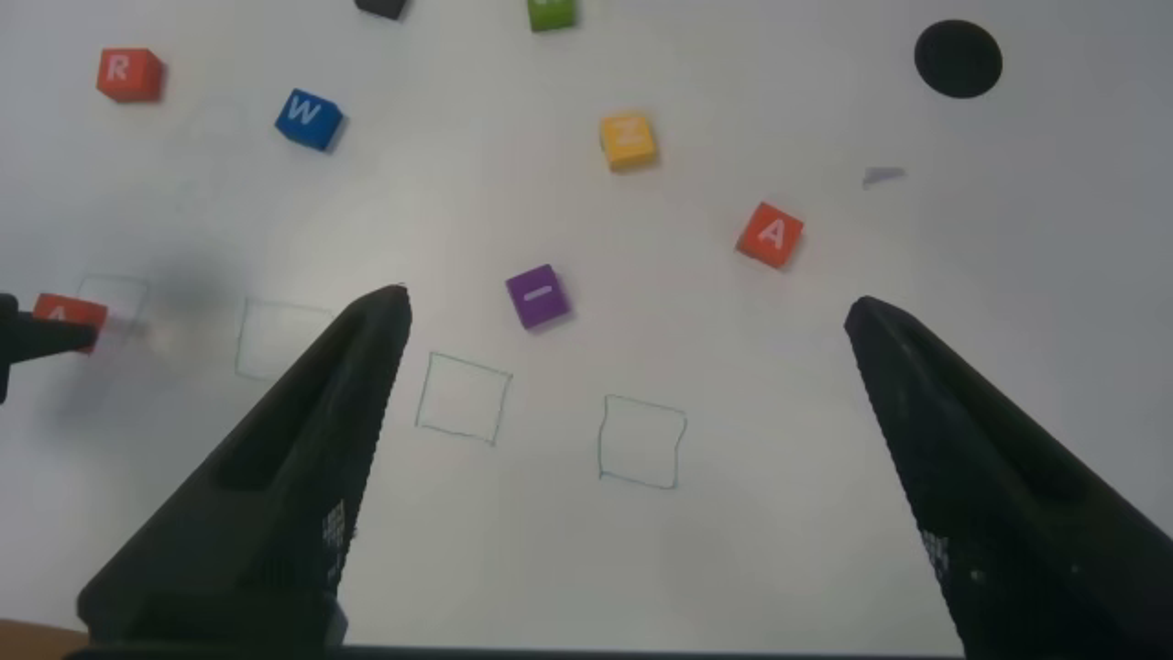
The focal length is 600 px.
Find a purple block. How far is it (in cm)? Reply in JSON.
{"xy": [536, 290], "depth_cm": 35.9}
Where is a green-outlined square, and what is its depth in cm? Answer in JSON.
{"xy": [466, 385], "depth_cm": 36.5}
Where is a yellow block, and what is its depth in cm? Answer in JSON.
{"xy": [629, 145], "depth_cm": 37.4}
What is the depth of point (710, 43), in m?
0.40
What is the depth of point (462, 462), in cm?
35.8
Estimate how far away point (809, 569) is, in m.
0.35
